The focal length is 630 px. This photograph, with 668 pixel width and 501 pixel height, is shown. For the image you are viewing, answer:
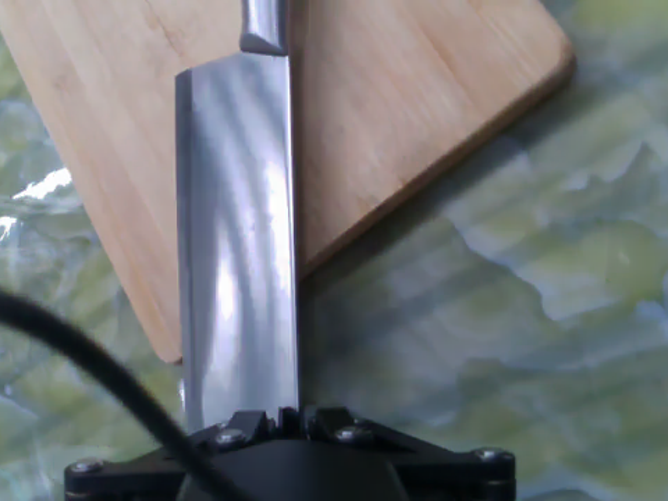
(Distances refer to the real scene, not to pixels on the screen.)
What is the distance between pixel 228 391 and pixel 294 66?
0.14 m

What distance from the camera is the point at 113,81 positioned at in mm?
333

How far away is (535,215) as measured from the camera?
0.826 ft

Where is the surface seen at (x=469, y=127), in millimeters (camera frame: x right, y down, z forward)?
(52, -48, 246)

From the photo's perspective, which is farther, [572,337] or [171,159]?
[171,159]

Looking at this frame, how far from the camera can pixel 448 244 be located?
268mm

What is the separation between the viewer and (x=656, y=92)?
0.23 meters

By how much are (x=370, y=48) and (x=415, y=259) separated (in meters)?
0.09

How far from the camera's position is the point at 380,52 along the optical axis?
0.862 ft

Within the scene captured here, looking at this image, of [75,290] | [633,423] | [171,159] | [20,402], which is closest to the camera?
[633,423]

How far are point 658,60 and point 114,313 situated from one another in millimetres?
292

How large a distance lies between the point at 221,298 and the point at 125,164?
4.78 inches

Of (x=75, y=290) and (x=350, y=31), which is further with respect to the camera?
(x=75, y=290)

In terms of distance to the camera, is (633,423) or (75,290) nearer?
(633,423)

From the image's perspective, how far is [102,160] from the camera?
0.34 metres

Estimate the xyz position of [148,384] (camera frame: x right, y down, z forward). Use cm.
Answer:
(-10.3, 7.5, 34.6)

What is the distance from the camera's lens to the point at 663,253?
0.761 feet

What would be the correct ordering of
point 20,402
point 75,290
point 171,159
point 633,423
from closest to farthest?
point 633,423 < point 171,159 < point 75,290 < point 20,402

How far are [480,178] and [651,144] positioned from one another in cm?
6.2

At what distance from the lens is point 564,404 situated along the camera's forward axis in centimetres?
24.7

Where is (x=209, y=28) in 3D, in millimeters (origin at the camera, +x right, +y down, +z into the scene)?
(-61, -108, 304)

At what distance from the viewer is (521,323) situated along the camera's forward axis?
254 mm

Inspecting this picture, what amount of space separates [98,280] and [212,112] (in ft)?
0.52
